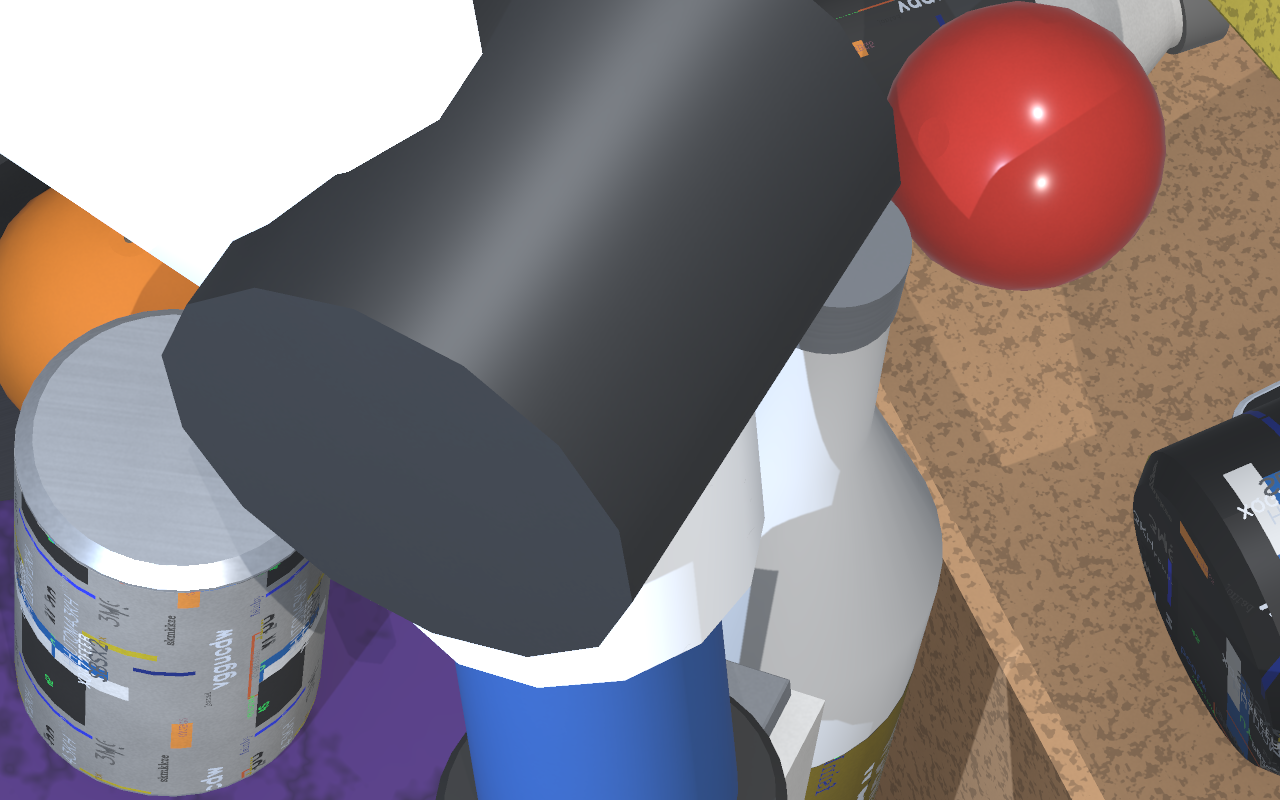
**Tell me the distance from the viewpoint to the can located at (150, 582). Answer in centimetres.**
The camera depth at the can located at (150, 582) is 118.1 cm.

**How far do you reckon the point at (686, 747) is from the point at (941, 372), in centimetres?**
The Euclidean distance from the point at (686, 747) to the point at (941, 372) measures 43.2 cm.

**I need to know which is nearer the camera, the point at (1214, 540) or the point at (496, 303).**
Between the point at (1214, 540) and the point at (496, 303), the lens is nearest to the point at (496, 303).

